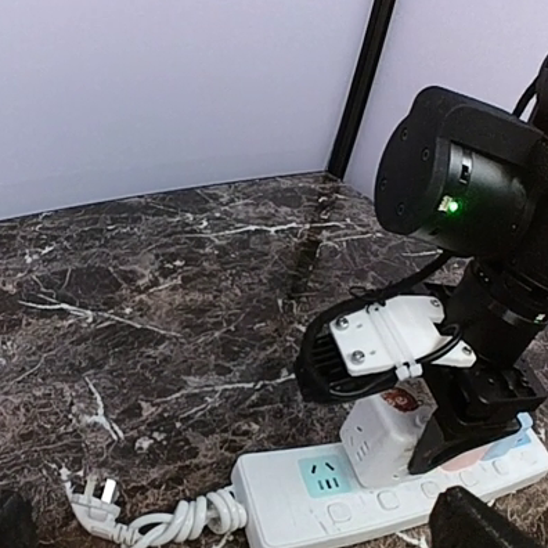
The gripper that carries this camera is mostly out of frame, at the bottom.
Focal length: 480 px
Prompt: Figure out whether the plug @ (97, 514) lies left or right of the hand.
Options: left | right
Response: left

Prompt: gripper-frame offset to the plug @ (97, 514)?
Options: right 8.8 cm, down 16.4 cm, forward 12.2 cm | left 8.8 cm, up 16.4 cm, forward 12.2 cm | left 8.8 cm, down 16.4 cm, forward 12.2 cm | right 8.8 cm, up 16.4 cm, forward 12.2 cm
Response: left 8.8 cm, down 16.4 cm, forward 12.2 cm

